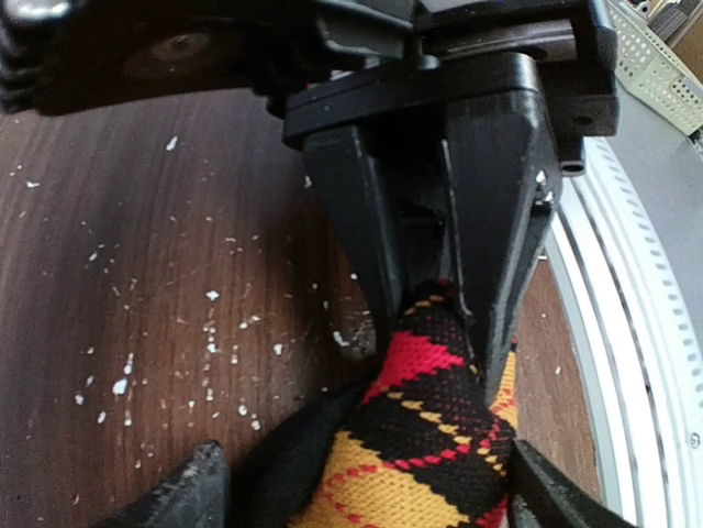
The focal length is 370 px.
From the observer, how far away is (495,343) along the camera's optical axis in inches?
3.55

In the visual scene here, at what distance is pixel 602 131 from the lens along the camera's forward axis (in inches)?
3.44

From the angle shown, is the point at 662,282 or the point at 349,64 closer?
the point at 349,64

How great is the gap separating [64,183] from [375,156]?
13.3cm

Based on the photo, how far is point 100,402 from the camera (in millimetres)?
92

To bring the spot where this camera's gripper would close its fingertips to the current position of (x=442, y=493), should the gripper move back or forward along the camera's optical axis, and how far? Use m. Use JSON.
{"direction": "back", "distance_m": 0.028}

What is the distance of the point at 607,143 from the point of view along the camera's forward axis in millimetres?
262

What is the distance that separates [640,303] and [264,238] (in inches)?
8.36

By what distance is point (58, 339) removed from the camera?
0.310ft

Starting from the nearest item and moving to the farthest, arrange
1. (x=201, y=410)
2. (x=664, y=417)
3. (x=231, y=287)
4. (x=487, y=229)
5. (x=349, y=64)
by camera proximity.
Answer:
1. (x=349, y=64)
2. (x=487, y=229)
3. (x=201, y=410)
4. (x=231, y=287)
5. (x=664, y=417)

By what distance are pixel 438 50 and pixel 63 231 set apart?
14.4cm

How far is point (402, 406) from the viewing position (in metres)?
0.08

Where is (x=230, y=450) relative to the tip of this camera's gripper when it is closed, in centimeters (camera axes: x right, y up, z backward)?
(-4.1, 0.0, -0.4)

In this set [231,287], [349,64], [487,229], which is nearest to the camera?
[349,64]

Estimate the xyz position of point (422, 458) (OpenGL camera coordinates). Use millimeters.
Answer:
(13, -38, -69)

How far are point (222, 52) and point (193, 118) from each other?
0.14 metres

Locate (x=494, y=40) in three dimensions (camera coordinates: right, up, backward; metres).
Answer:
(0.031, 0.054, -0.070)

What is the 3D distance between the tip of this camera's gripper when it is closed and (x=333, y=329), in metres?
0.05

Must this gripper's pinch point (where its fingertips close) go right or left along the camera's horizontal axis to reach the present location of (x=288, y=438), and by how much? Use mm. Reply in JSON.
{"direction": "left", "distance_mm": 20}

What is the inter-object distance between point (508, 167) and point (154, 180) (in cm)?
13.2

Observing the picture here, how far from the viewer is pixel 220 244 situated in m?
0.13

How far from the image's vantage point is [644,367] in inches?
6.23

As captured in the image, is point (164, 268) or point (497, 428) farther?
point (164, 268)

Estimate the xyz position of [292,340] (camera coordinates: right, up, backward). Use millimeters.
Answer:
(-23, -22, -120)

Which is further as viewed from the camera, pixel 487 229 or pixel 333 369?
pixel 333 369

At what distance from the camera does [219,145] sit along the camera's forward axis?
0.486 feet
